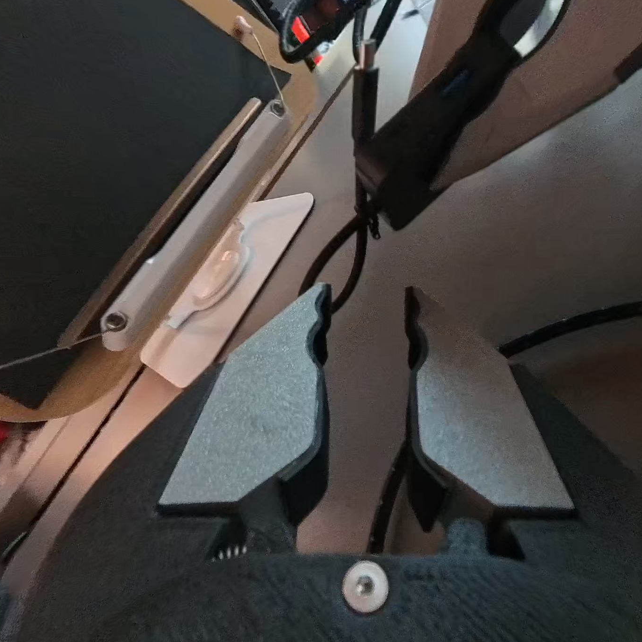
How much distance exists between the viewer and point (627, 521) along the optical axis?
55 mm

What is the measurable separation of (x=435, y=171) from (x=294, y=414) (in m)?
0.105

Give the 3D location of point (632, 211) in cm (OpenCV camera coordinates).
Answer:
(14.5, -5.1, 15.7)

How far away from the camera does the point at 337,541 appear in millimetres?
173

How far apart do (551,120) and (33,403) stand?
0.928 feet

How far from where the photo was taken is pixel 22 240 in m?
0.250

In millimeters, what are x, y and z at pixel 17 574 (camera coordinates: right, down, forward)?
(-256, 218, 365)

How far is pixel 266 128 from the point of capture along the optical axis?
285mm

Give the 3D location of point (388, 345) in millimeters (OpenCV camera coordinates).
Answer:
(41, 14, 215)

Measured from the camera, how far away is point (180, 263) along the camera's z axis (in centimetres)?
26.2

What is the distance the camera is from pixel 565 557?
0.052 meters

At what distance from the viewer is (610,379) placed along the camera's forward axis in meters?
0.129

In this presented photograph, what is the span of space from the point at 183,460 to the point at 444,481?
0.048 metres

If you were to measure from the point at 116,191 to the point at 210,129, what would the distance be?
7.8cm

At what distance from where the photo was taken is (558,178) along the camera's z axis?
0.643ft

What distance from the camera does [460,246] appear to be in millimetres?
218

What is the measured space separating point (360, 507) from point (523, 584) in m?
0.137

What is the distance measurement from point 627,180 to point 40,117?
1.133 ft
